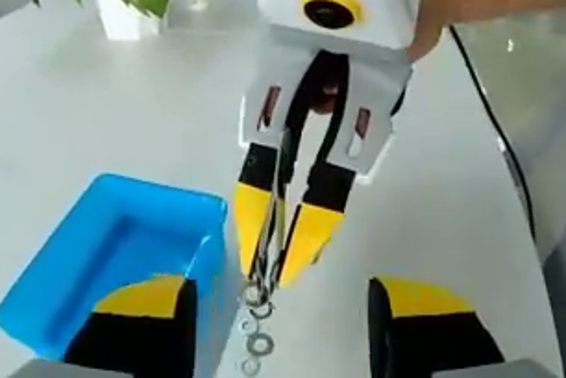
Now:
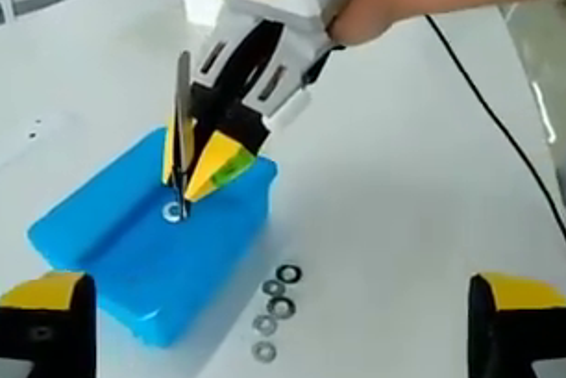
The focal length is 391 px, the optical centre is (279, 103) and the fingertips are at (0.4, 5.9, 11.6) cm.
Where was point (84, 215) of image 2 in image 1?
[45, 285]
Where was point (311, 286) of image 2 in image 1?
[286, 318]
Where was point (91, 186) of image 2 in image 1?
[47, 249]
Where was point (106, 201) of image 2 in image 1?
[62, 265]
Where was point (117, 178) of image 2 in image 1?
[68, 240]
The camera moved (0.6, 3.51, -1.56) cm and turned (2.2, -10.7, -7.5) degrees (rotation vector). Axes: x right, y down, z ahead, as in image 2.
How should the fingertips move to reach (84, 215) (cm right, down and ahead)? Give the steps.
Same point in image 1: (45, 285)
Lens distortion: too large to triangulate
Depth ≈ 26.7 cm
Right of the camera ≈ -15.1 cm
Down from the camera ≈ 8.7 cm
From the fingertips = (right, down, depth) - fingertips = (-15.1, 8.7, 26.7) - (0.4, 5.9, 11.6) = (-15.5, 2.8, 15.1) cm
Is that point where the fingertips would close? no
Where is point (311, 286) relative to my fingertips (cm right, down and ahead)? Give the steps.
Same point in image 1: (286, 318)
Lens distortion: too large to triangulate
Depth ≈ 26.0 cm
Right of the camera ≈ 2.3 cm
Down from the camera ≈ 13.2 cm
From the fingertips = (right, down, depth) - fingertips = (2.3, 13.2, 26.0) - (0.4, 5.9, 11.6) = (1.9, 7.3, 14.4) cm
Is that point where the fingertips would close? no
